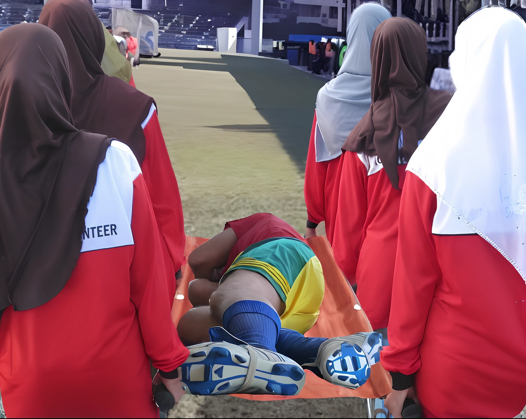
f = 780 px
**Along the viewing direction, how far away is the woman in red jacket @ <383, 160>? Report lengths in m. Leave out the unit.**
2.003

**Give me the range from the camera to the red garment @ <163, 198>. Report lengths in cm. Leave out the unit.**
220.2

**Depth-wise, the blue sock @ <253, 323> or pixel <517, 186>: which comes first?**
pixel <517, 186>

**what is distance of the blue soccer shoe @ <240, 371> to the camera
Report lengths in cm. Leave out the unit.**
175.3

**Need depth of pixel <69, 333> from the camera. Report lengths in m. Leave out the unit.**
1.570

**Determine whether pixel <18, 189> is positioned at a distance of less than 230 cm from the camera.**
Yes

